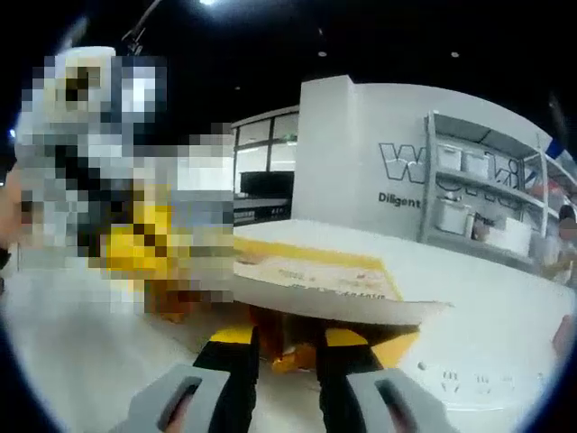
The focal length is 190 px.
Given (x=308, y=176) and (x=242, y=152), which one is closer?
(x=308, y=176)

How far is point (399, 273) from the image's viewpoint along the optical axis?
0.958 feet

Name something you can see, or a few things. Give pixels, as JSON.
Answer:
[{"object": "orange sachet", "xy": [290, 359]}]

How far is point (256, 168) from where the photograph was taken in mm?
3493

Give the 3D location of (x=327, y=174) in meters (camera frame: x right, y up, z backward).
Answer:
(0.533, 0.852, -2.467)

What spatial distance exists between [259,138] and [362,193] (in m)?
2.314

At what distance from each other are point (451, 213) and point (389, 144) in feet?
4.073

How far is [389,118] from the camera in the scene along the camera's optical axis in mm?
1876

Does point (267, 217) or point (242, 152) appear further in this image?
point (242, 152)

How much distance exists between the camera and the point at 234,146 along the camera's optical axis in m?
3.647

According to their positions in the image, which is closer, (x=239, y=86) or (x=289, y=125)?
(x=239, y=86)

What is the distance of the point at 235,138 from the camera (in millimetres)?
3595

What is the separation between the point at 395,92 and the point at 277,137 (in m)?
2.218

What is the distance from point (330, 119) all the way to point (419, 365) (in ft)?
9.177

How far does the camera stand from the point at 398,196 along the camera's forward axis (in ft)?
6.766

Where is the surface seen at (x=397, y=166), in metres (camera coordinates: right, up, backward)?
(1.365, 0.888, -1.997)

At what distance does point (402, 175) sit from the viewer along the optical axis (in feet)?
6.505

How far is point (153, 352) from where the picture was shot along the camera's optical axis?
0.330ft
